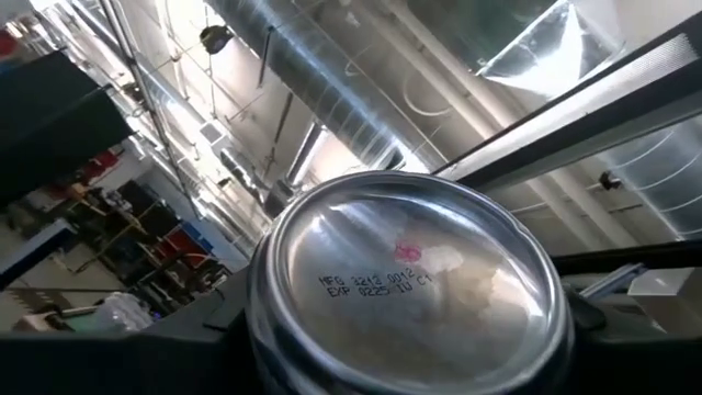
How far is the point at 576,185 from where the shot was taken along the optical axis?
192.3cm

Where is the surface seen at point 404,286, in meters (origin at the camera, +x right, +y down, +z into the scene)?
(0.011, 0.019, 0.079)

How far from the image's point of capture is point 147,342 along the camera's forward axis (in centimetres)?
6.1

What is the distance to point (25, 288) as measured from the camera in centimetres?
339.6

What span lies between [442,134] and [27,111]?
266.6 centimetres

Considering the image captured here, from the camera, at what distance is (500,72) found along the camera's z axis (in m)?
1.30

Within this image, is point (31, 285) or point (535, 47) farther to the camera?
point (31, 285)

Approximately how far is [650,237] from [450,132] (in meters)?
1.22

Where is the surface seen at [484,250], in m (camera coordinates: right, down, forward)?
(0.032, 0.012, 0.087)

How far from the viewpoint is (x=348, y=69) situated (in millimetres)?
2275

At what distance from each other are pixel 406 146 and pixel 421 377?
2288 mm

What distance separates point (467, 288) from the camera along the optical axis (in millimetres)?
80

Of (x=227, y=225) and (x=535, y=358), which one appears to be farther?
(x=227, y=225)

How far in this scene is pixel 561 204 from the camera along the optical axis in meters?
2.03

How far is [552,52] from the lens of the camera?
3.771 feet

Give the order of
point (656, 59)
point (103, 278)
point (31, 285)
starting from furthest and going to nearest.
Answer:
point (103, 278) > point (31, 285) > point (656, 59)

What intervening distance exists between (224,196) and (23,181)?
278.2 cm
